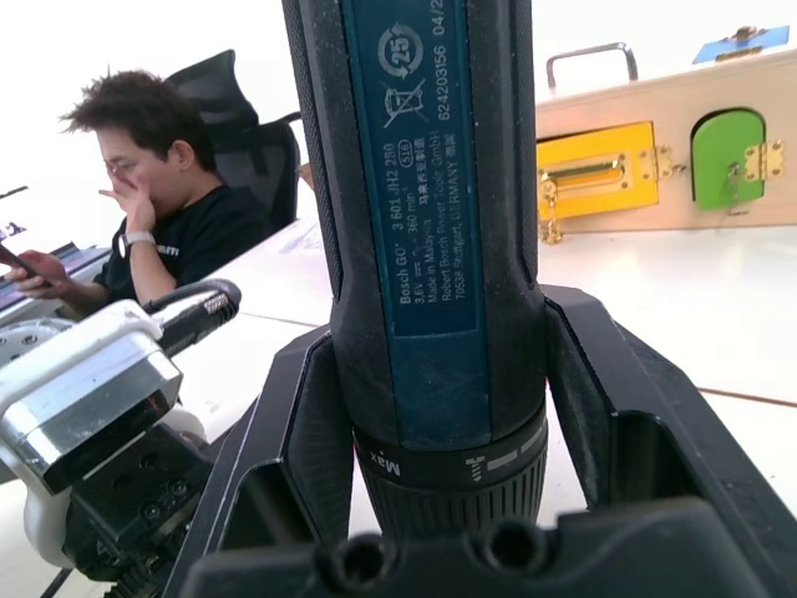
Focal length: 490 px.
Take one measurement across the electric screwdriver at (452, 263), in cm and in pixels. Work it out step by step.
Physical size ≈ 3.2 cm
Opposite edges: (329, 269), (535, 260)
Size in the image = √((535 - 329)² + (269 - 260)²) = 206 px
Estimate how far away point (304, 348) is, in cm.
8.2
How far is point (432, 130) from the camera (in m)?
0.063
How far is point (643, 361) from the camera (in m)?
0.065
